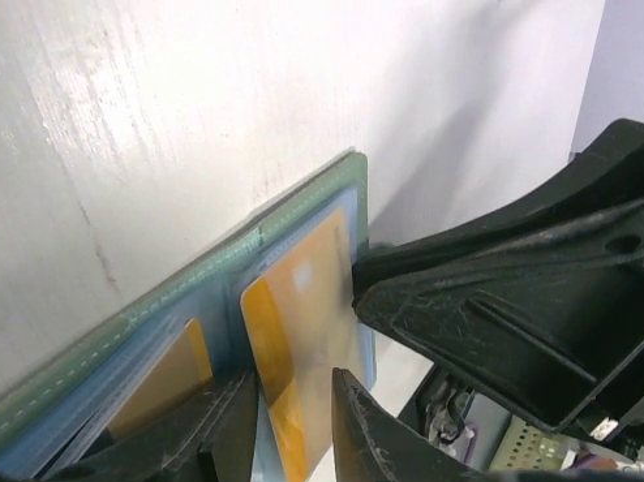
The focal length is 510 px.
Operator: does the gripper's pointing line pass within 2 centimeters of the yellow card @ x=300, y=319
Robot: Yep
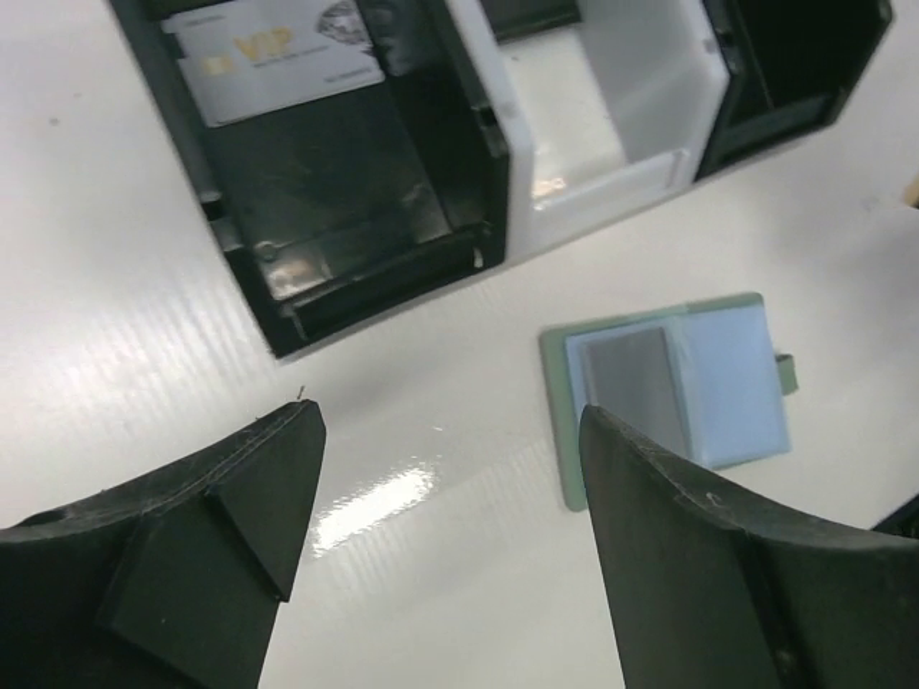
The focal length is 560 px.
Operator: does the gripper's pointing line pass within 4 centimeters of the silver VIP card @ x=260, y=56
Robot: Nope
